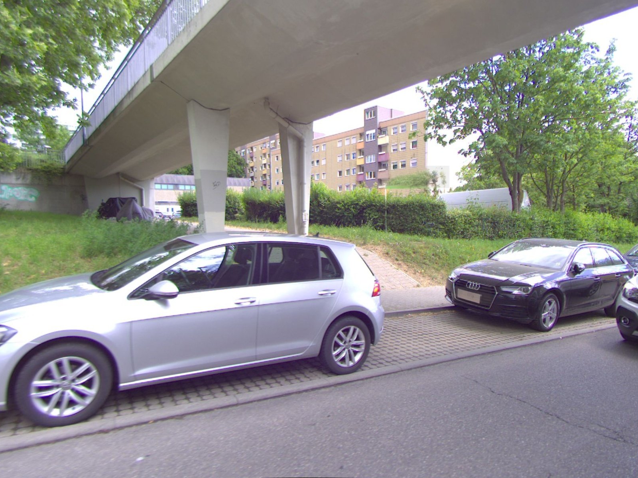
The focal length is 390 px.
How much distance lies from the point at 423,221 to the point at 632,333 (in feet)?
27.4

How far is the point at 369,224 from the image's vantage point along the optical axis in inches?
557

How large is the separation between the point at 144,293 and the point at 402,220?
12310mm

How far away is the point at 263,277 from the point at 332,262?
0.92m

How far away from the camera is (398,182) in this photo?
14868mm

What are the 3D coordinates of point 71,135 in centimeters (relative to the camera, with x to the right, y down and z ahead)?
(-1381, -556, 2177)

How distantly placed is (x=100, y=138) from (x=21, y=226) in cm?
781

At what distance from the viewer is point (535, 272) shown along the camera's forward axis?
6766 millimetres

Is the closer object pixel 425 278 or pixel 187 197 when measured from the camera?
pixel 425 278

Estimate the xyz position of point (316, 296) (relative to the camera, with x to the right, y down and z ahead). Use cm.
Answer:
(-3, 58, 408)

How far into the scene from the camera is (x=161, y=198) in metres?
68.1

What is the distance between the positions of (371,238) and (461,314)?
5622mm

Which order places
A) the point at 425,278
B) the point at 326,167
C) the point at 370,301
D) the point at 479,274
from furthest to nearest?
the point at 326,167 > the point at 425,278 > the point at 479,274 > the point at 370,301

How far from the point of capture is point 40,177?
25.1 meters

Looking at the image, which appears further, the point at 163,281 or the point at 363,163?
the point at 363,163

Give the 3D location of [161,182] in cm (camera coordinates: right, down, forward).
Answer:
(-2749, -955, 6826)

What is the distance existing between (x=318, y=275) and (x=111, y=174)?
2608 cm

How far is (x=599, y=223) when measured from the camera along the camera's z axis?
75.2ft

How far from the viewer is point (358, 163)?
68702 millimetres

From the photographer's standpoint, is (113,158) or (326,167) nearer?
(113,158)

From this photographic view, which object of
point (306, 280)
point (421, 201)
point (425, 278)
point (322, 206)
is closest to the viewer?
point (306, 280)

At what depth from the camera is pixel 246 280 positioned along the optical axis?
3.68 metres

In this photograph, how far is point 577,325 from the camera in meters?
7.02
